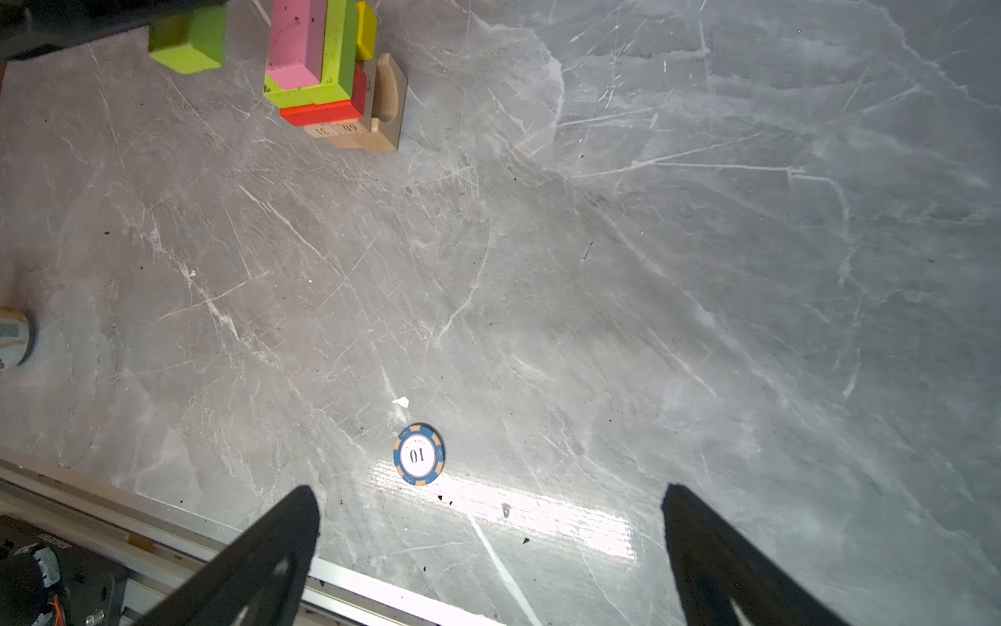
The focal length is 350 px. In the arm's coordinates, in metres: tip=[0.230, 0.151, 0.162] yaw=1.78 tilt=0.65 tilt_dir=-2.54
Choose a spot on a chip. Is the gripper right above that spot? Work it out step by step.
Chip: pixel (418, 454)
Spot straight below the gripper: (547, 411)
Gap right in the picture ≈ -0.094 m
Gap up in the picture ≈ -0.031 m
Picture right, in the arm's axes = (cos(yaw), sin(yaw)) = (cos(1.78), sin(1.78)) = (-0.208, 0.978)
Picture up, in the arm's axes = (-sin(yaw), cos(yaw)) = (-0.978, -0.208)
Move = gap right · picture right + gap up · picture up = -0.094 · (-0.208, 0.978) + (-0.031) · (-0.978, -0.208) = (0.050, -0.085) m
Target = tip + move = (0.230, 0.151) + (0.050, -0.085) = (0.280, 0.066) m
Distance to move = √(0.050² + (-0.085)²) = 0.099 m
Lined up (within 0.02 m)? 0.099 ≥ 0.02, so no
